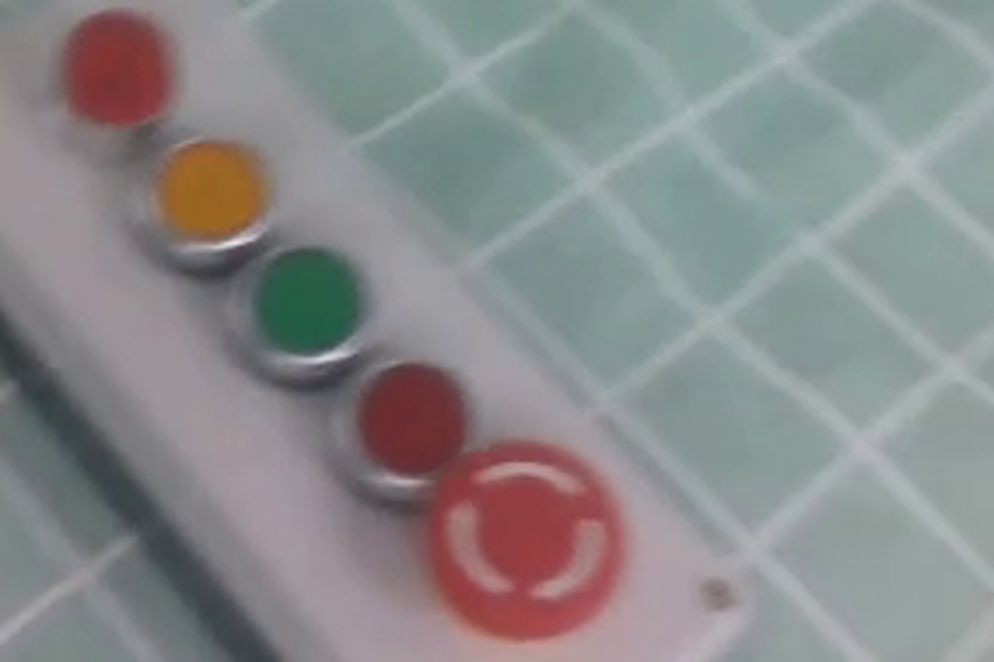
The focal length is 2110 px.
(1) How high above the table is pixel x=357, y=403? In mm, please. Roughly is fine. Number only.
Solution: 77
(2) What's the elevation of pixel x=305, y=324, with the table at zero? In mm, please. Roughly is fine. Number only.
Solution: 77
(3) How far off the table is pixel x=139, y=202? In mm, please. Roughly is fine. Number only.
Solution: 77
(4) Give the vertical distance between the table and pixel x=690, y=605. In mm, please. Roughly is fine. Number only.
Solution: 69
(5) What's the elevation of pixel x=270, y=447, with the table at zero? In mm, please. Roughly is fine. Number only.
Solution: 68
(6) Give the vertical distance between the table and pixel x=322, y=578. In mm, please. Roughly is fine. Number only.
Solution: 68
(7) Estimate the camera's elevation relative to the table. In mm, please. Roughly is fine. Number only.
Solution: 450
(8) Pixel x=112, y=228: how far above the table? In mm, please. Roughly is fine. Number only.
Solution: 69
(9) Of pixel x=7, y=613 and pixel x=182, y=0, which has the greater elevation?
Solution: pixel x=182, y=0
